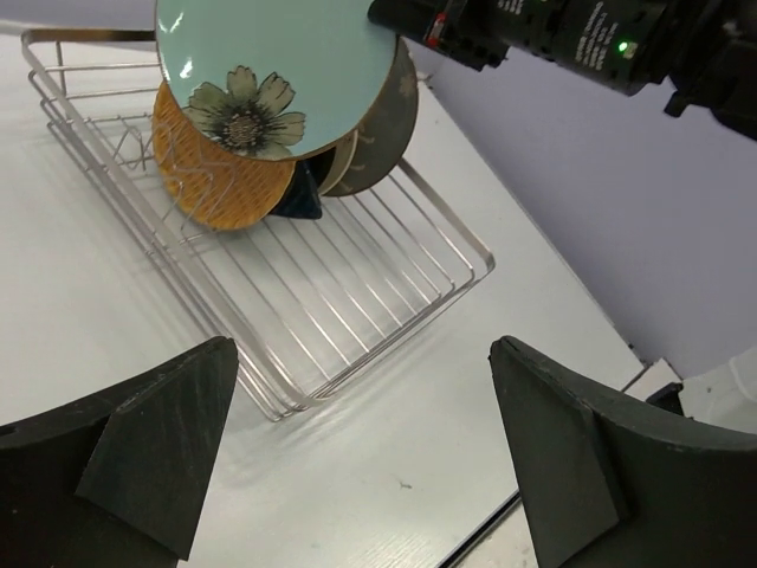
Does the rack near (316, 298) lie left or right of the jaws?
Left.
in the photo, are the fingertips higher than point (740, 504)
Yes.
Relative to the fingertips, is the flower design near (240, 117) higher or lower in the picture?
Higher.
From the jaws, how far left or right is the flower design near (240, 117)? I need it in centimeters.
Left: 10.8 cm.
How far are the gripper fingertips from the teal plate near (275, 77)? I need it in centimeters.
29.6 cm.
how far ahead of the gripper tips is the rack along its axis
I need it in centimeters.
23.4 cm.
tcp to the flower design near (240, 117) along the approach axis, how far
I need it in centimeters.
26.2 cm.
